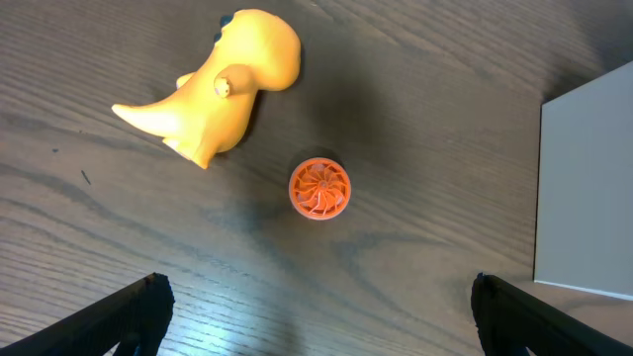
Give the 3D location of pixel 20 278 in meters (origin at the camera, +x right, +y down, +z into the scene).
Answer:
(-0.228, 0.076, 0.242)

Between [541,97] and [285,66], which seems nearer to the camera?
[285,66]

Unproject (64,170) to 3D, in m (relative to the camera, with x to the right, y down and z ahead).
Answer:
(-0.208, -0.006, 0.259)

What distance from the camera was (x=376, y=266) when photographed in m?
0.285

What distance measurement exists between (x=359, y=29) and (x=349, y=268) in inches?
9.22

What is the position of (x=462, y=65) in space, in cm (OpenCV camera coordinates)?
(15.0, -11.8, 33.5)

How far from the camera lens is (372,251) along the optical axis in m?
0.287

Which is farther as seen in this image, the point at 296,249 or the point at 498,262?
the point at 498,262

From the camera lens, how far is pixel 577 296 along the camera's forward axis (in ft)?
1.015

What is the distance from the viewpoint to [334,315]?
27.3 cm

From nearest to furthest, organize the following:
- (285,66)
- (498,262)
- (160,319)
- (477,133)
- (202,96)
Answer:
1. (160,319)
2. (202,96)
3. (285,66)
4. (498,262)
5. (477,133)

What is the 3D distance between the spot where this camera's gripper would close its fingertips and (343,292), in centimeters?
19.4

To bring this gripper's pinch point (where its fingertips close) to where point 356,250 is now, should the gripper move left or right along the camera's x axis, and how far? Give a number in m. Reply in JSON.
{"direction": "right", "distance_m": 0.034}

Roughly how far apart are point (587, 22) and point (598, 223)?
10.41 inches

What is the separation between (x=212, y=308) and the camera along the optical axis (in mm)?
259

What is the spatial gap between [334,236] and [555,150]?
23.6 cm

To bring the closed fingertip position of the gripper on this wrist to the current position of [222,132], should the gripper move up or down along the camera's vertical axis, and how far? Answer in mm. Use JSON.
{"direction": "up", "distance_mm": 68}

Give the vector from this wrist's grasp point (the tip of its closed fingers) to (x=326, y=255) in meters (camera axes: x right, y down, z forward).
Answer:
(0.007, 0.033, 0.185)

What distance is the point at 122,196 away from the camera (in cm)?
26.3

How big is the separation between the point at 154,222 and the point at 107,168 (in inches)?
2.39

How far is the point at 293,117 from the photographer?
29.7 centimetres

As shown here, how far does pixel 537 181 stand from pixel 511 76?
4.53 inches

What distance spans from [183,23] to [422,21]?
0.789ft

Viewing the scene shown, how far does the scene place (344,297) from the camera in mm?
276

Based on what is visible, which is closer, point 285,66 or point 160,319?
point 160,319

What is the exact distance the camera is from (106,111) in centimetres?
27.3

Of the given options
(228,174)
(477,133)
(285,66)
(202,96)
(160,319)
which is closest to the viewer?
(160,319)
